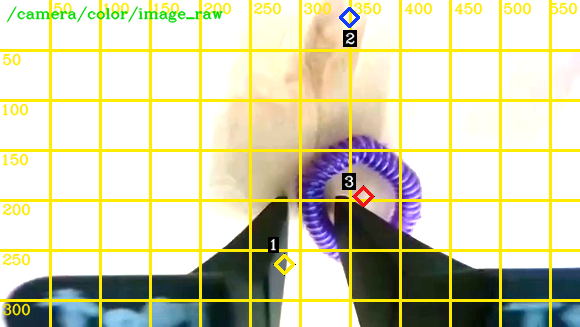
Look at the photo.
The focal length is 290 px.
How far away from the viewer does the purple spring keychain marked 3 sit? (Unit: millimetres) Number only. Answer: 108
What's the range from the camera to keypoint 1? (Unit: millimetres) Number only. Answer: 87
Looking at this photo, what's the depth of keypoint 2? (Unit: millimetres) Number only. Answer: 91
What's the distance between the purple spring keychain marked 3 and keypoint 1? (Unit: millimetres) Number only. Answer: 40
